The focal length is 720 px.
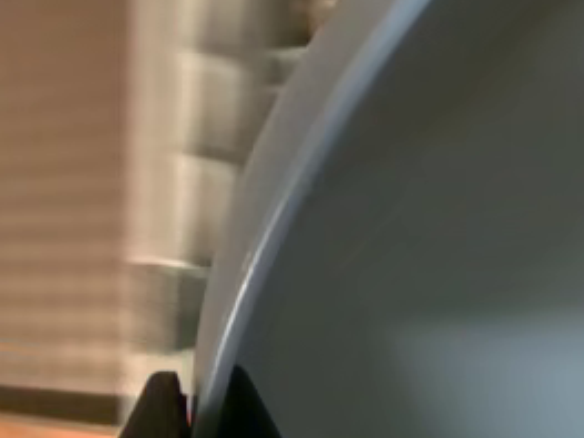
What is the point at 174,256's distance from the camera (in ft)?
0.791

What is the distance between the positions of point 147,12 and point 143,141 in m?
0.067

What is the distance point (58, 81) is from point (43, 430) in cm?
18.7

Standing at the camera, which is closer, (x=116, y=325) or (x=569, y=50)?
(x=569, y=50)

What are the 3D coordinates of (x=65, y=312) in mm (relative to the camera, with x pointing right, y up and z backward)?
(-119, -49, -370)

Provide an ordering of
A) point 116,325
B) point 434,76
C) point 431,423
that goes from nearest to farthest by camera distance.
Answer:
point 434,76 → point 431,423 → point 116,325

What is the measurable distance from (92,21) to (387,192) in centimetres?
30.0

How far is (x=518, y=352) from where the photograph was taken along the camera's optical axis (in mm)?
138

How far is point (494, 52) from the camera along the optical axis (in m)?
0.115

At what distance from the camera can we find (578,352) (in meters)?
0.142

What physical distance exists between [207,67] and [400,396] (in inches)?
6.05

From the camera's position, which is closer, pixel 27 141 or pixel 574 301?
pixel 574 301

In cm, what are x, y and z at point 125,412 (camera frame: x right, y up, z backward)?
(-8.3, -9.5, -35.5)

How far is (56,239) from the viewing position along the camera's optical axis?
1.225 feet

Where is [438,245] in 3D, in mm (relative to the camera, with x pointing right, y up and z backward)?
(23, -4, -125)

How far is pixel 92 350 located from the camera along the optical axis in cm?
36.4

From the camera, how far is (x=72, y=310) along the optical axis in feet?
1.209

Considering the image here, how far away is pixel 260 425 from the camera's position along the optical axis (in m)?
0.078

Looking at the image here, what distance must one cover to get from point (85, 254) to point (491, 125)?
0.284m

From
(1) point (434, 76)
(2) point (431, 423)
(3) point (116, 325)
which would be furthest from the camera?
(3) point (116, 325)

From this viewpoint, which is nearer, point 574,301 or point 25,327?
point 574,301

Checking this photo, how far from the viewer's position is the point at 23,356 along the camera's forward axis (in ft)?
1.241
